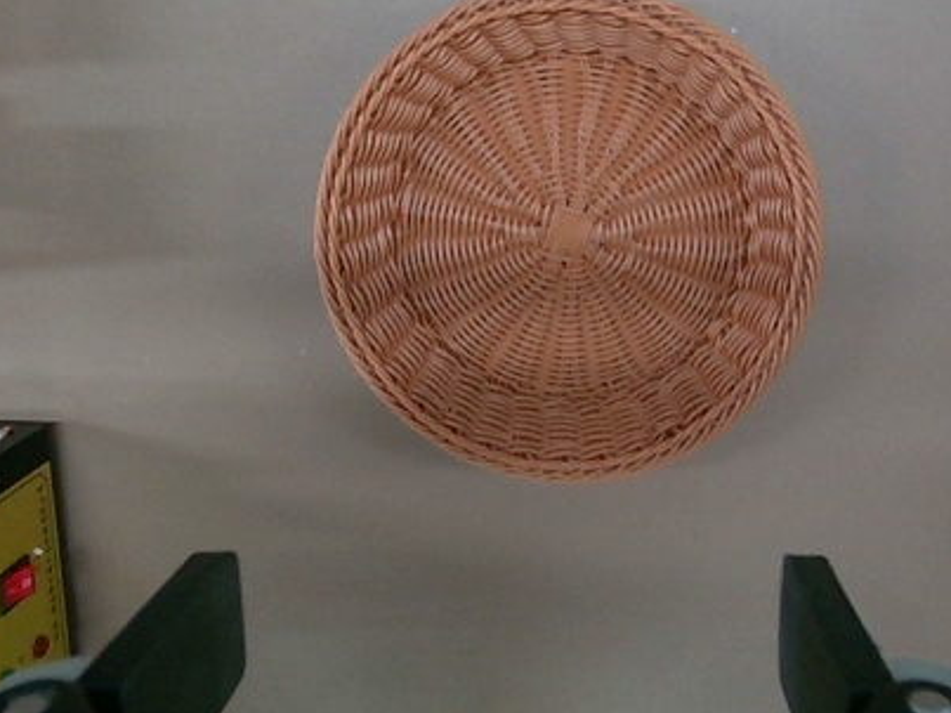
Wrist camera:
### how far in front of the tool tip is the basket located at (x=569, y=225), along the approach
approximately 41.7 cm

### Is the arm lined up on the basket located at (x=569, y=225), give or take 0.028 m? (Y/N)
Y

